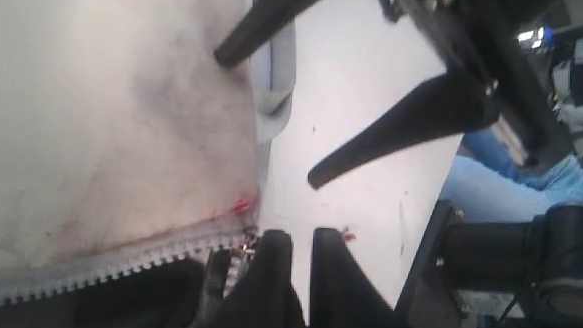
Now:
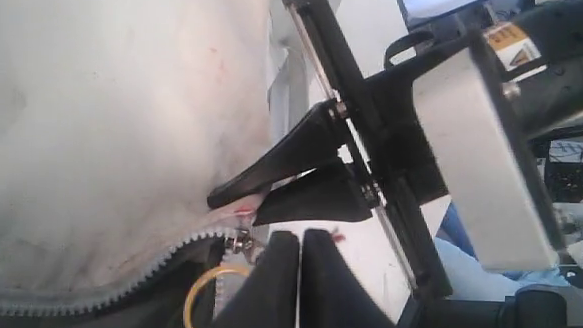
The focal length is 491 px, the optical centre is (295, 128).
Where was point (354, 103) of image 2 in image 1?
moved
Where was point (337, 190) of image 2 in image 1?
moved
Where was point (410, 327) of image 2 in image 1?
[431, 254]
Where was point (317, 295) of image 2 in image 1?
on the gripper
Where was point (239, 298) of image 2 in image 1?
on the gripper
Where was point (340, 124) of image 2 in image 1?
moved
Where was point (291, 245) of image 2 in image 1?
on the gripper
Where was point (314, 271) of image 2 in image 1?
on the gripper
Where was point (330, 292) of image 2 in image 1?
on the gripper
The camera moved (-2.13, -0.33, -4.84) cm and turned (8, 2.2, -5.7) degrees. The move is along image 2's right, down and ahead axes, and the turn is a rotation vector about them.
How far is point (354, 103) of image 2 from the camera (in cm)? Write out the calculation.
In image 1: it moved, so can't triangulate
Depth ~ 20.5 cm
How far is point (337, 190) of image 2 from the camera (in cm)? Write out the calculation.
In image 1: it moved, so can't triangulate
Depth ~ 22.4 cm
